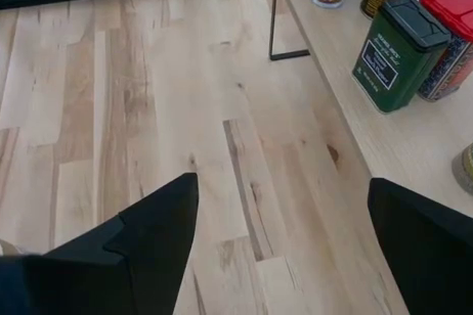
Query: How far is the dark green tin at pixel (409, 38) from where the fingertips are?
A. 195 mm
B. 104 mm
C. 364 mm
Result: A
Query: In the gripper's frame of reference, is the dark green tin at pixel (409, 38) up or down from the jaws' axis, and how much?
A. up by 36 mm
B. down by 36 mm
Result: A
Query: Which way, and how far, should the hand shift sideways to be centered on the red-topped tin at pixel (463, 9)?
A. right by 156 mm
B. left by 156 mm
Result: A
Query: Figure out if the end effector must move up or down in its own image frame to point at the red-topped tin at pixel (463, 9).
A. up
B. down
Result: A
